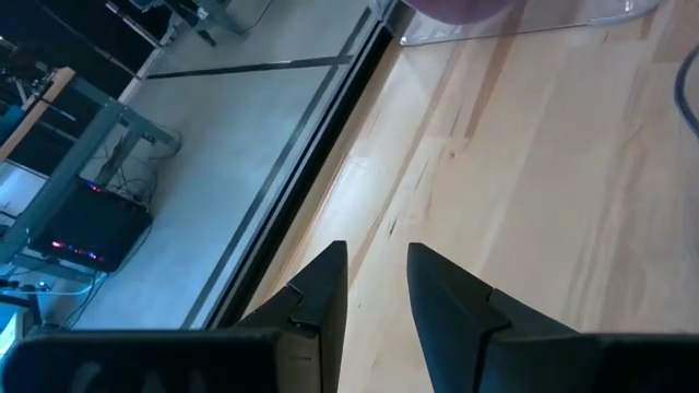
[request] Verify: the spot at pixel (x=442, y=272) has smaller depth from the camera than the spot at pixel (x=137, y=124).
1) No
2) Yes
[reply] 2)
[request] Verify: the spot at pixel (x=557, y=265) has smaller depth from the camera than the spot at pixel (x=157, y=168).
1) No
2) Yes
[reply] 2)
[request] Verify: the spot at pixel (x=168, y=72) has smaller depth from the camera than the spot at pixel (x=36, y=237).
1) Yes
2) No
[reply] 2)
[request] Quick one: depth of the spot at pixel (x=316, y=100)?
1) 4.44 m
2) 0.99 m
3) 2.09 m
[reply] 3)
